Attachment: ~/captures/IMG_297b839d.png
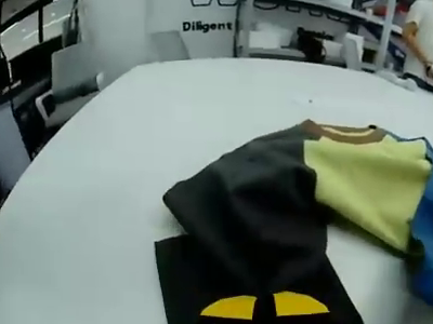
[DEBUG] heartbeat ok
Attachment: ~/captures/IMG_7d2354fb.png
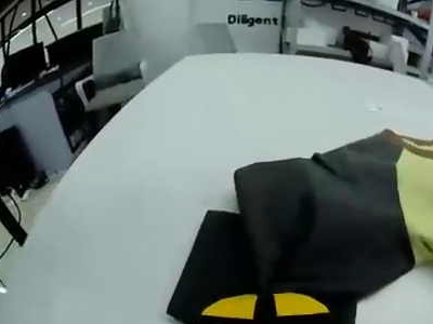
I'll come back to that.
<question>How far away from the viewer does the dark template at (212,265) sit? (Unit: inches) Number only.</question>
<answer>5.0</answer>
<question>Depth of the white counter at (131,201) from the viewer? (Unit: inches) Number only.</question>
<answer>7.6</answer>
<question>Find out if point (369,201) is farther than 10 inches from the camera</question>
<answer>nope</answer>
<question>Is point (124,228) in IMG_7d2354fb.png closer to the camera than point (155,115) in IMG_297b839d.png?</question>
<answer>yep</answer>
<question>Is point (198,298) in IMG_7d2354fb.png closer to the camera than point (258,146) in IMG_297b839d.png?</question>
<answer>yep</answer>
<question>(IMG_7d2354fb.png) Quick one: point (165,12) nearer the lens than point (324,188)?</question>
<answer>nope</answer>
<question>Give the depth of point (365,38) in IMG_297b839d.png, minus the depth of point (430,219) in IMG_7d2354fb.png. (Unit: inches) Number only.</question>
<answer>84.8</answer>
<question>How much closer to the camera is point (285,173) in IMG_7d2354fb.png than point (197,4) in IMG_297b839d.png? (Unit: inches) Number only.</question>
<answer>74.6</answer>
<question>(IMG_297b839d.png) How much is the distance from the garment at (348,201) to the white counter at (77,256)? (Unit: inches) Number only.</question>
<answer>8.4</answer>
